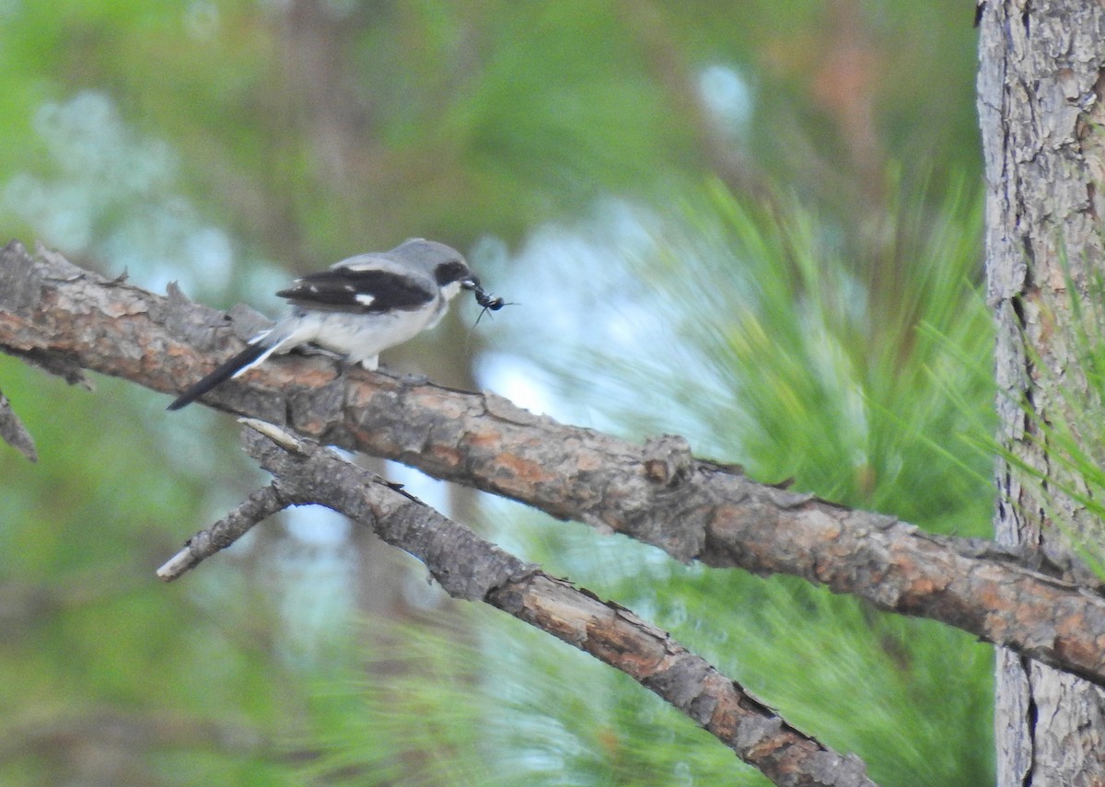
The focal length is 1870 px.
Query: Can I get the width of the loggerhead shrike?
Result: approx. 68 millimetres
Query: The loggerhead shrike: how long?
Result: approx. 205 millimetres
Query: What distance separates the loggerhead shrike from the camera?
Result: approx. 1153 millimetres
